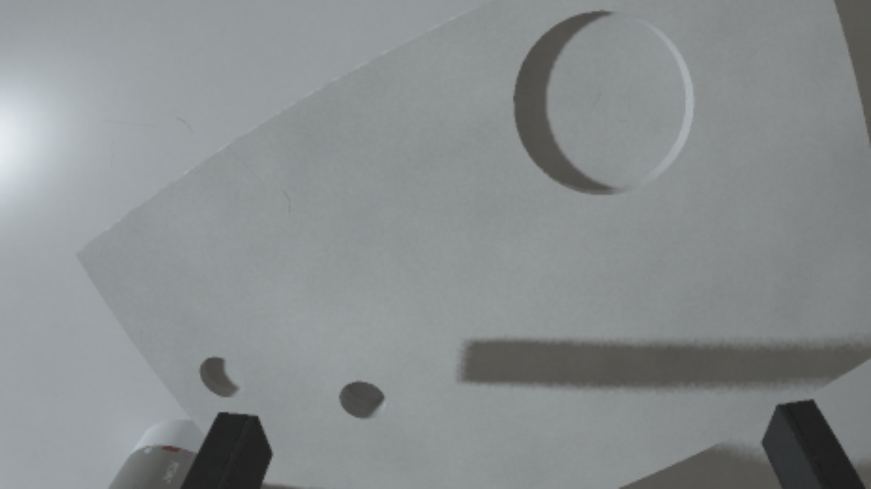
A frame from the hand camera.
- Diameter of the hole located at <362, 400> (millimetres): 13
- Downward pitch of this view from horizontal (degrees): 69
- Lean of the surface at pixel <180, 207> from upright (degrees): 90
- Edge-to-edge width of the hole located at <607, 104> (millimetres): 41
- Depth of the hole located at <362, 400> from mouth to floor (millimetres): 9
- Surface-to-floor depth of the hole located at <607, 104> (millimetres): 5
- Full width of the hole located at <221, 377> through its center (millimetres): 14
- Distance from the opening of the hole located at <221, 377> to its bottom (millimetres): 4
